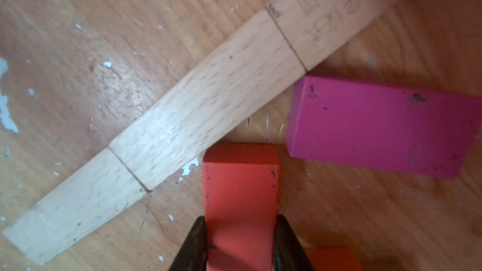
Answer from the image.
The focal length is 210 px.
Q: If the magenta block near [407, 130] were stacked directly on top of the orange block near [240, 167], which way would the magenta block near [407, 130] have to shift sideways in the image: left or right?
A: Left.
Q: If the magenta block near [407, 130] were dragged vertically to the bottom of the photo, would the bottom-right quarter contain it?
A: Yes.
